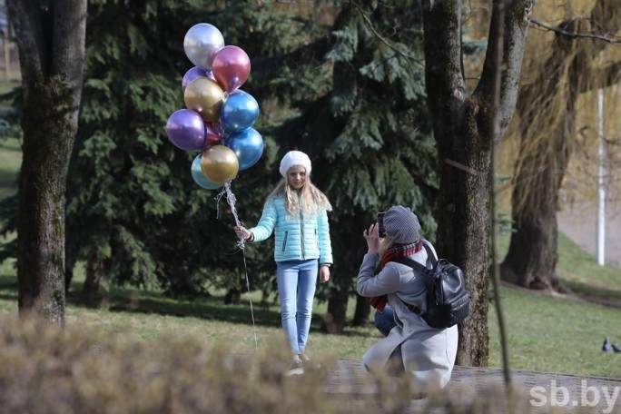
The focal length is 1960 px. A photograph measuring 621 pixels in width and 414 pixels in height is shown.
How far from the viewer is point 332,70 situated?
30391 millimetres

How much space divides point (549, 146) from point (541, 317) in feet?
12.5

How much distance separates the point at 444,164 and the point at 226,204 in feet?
52.9

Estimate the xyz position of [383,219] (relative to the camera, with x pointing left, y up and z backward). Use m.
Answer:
(-0.47, -0.08, -12.46)

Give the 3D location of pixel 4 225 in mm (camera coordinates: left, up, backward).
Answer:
(4859, -296, -31141)

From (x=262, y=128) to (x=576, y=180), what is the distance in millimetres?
13573

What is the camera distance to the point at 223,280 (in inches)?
1314

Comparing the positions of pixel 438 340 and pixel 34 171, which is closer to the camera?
pixel 438 340

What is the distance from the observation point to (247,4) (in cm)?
3156

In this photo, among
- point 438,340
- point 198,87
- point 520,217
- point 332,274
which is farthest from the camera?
point 520,217

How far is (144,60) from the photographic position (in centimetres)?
3114

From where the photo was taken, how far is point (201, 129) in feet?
54.5

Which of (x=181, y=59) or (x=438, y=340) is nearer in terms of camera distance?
(x=438, y=340)

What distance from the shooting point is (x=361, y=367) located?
1448 centimetres

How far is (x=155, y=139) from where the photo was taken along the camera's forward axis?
30.5 meters

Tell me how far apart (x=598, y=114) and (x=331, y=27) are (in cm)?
1360

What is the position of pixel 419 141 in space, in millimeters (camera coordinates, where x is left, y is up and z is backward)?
(-1655, 995, -29609)

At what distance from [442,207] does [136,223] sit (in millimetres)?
14913

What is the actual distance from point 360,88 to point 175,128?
43.6 ft

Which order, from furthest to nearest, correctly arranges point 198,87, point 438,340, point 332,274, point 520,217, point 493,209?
1. point 520,217
2. point 332,274
3. point 198,87
4. point 438,340
5. point 493,209

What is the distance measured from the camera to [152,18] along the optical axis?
31297 mm

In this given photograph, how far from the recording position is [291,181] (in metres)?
16.3

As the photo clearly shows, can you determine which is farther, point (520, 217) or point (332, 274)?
point (520, 217)
